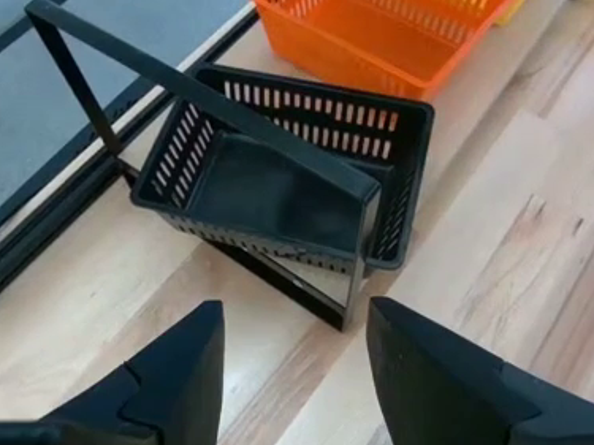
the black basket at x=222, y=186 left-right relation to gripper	left
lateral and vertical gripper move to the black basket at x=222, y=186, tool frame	2.9 centimeters to the left, then 3.9 centimeters down
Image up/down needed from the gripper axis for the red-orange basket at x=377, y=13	up
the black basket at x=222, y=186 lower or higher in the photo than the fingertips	higher
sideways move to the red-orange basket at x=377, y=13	9.8 centimeters to the right
